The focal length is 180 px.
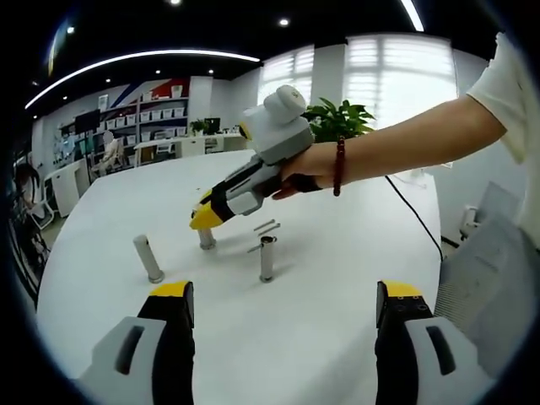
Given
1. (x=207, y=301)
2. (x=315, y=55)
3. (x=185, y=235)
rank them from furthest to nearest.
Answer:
(x=315, y=55)
(x=185, y=235)
(x=207, y=301)

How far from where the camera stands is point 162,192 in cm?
43.4

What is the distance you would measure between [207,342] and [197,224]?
13.9cm

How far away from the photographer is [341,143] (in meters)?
0.180

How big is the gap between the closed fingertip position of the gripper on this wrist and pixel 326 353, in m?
0.093

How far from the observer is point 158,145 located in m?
3.408

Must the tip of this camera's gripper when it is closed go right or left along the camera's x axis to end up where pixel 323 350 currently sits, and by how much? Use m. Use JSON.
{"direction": "right", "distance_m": 0.036}

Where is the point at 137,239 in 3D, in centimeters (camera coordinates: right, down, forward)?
(-16.8, 3.9, 15.4)

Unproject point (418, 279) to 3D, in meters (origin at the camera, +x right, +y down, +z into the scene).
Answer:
(0.217, 0.118, 0.204)

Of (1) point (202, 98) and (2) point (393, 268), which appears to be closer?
(2) point (393, 268)

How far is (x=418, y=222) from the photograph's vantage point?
385 mm

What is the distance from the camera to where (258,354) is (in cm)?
12.2

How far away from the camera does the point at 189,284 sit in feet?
0.314

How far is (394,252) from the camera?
0.270 m

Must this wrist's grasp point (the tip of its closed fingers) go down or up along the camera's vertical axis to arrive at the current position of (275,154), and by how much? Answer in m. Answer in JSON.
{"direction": "up", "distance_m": 0.111}

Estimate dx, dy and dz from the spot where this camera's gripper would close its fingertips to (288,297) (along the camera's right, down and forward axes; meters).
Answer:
(0.003, 0.049, 0.075)

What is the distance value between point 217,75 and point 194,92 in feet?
2.910

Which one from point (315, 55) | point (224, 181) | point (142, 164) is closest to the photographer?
point (224, 181)

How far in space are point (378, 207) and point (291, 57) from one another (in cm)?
381.9

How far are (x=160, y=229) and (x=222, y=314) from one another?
0.217m

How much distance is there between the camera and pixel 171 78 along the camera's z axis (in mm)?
3241

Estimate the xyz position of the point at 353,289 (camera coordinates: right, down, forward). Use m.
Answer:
(0.093, 0.110, 0.201)

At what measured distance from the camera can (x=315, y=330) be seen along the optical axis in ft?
0.493

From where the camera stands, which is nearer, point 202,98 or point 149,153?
point 149,153

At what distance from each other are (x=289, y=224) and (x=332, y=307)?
0.190 m

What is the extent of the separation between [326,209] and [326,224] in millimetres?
70

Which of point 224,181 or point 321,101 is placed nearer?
point 224,181
